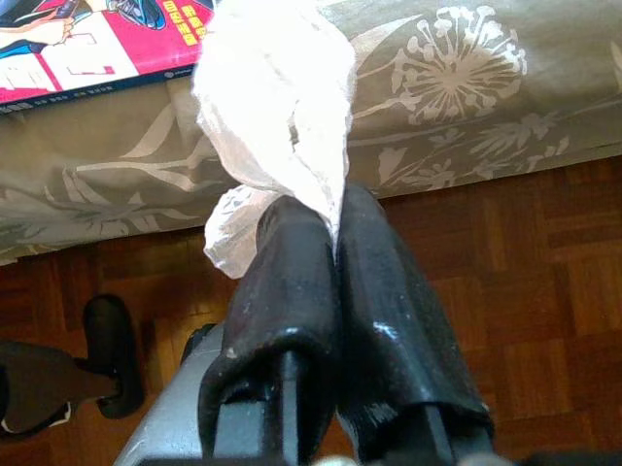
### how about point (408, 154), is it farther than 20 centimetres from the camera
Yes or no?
yes

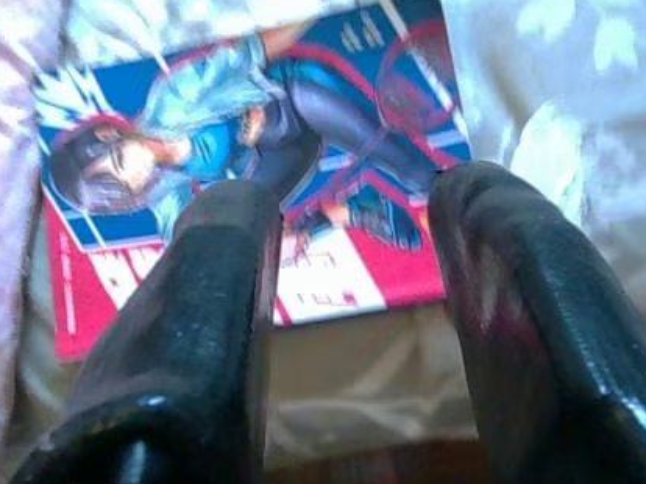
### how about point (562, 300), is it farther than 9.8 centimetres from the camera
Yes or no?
no

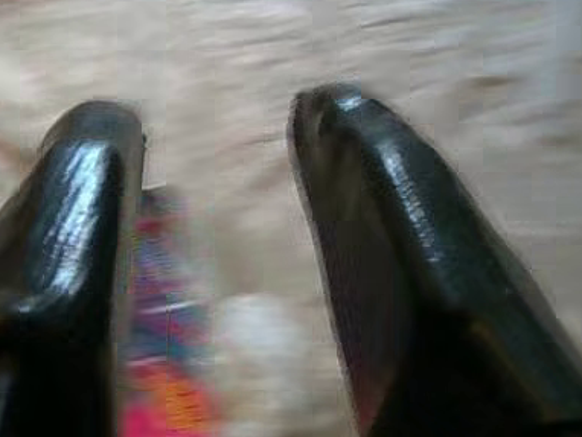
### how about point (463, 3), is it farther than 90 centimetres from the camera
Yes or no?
no

